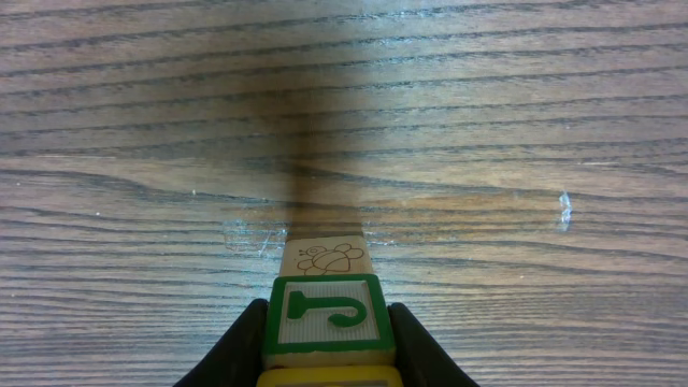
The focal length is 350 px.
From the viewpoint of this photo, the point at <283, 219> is 5.0 inches away.
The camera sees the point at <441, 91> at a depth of 4.6 inches.
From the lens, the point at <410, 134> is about 4.7 inches away.
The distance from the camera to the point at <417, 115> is 4.7 inches.
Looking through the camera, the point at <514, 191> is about 5.1 inches away.
